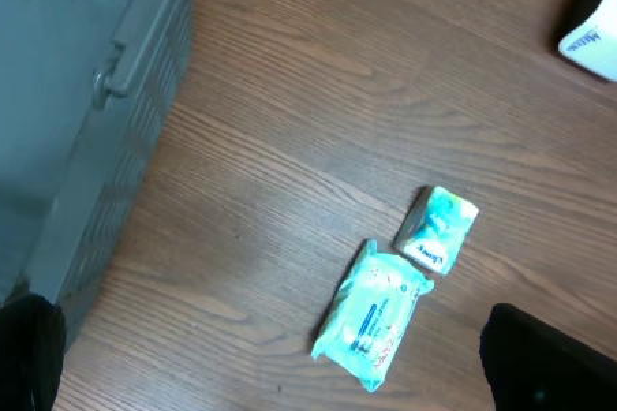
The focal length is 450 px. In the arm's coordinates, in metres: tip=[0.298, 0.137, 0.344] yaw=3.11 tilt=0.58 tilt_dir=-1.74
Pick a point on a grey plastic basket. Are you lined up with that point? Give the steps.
Grey plastic basket: at (11, 21)
Spot straight below the gripper: (237, 241)
Error right in the image: about -0.222 m
Error up in the image: about 0.210 m
Image right, in the arm's axes = (cos(yaw), sin(yaw)) = (cos(3.11), sin(3.11)) = (-1.000, 0.032)
Image up, in the arm's axes = (-sin(yaw), cos(yaw)) = (-0.032, -1.000)
Move = error right * image right + error up * image up = -0.222 * (-1.000, 0.032) + 0.210 * (-0.032, -1.000) = (0.215, -0.217) m
Goal = tip + move = (0.298, 0.137) + (0.215, -0.217) = (0.513, -0.080) m
Length of the move = sqrt(0.215^2 + (-0.217)^2) = 0.305 m
Lined up (within 0.02 m)? 0.305 >= 0.02, so no
